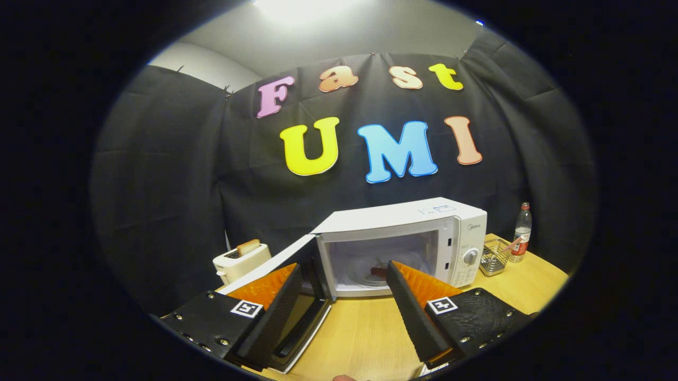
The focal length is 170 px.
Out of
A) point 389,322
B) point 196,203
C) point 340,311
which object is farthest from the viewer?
point 196,203

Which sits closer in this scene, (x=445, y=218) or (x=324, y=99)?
(x=445, y=218)

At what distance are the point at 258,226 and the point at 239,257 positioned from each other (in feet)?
1.362

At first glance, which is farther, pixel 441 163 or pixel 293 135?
pixel 293 135

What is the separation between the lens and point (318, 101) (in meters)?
0.775

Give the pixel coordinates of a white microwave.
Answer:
(413, 241)

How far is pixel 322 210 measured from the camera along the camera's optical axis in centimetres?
77.3

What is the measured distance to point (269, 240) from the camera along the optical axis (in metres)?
0.787

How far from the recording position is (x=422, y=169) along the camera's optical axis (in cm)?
70.1

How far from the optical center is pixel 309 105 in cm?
78.2

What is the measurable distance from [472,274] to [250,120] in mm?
1222

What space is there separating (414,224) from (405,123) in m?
0.628

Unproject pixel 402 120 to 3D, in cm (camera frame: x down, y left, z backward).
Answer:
(-41.1, -27.3, -70.1)

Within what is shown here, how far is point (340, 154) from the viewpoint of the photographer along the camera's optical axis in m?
0.759

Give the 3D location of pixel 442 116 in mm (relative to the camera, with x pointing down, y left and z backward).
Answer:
(-453, -484, -658)

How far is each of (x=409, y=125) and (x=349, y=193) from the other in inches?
18.22

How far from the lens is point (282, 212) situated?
78.7 centimetres

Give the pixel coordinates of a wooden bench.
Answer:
(371, 333)

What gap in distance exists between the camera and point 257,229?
2.596 feet
